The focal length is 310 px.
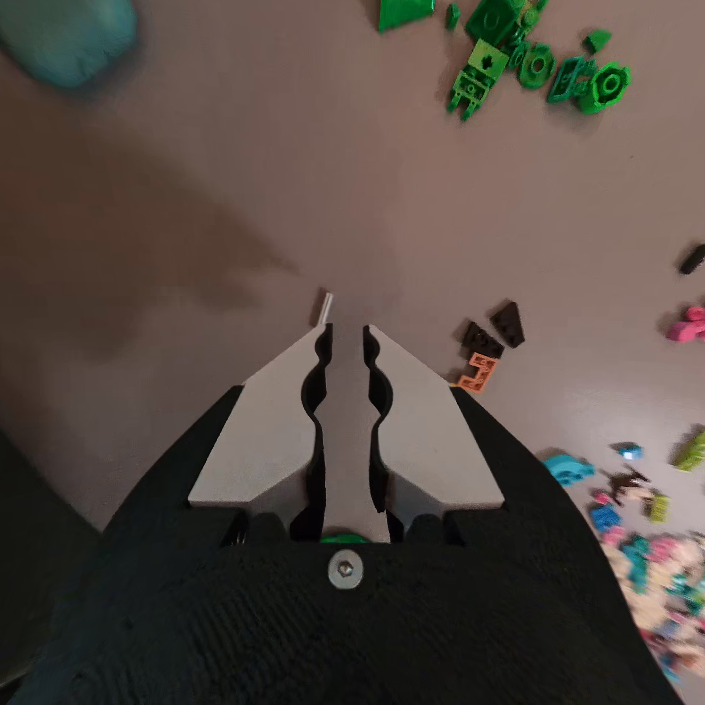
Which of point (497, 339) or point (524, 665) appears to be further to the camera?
point (497, 339)

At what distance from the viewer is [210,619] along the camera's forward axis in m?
0.044

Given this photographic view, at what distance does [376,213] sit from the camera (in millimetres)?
167

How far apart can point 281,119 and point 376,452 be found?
165 mm

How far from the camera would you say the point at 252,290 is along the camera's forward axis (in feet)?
0.590

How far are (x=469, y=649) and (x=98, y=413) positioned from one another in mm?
247

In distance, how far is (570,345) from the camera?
0.627ft

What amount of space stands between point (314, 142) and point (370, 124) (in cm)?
2.9

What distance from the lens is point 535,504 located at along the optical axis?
0.064 m

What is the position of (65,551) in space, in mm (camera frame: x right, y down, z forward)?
(-211, 146, 224)

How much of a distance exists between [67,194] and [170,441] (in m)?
0.155

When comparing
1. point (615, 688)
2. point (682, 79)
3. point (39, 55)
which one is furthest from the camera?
point (682, 79)

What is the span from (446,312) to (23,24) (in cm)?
22.3

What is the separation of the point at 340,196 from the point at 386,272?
0.152ft

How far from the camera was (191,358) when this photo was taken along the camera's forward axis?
0.633ft

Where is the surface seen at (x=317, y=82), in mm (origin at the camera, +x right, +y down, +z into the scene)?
(-17, -129, 148)

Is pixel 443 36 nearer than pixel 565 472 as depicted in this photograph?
Yes

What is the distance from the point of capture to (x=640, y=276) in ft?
0.582

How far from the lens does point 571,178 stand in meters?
0.162

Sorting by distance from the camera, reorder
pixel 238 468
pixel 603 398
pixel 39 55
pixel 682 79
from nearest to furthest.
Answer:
pixel 238 468 → pixel 39 55 → pixel 682 79 → pixel 603 398

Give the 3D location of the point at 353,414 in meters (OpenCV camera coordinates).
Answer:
(0.001, 0.041, 0.206)

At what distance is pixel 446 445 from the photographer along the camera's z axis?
77mm

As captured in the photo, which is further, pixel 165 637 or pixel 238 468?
pixel 238 468
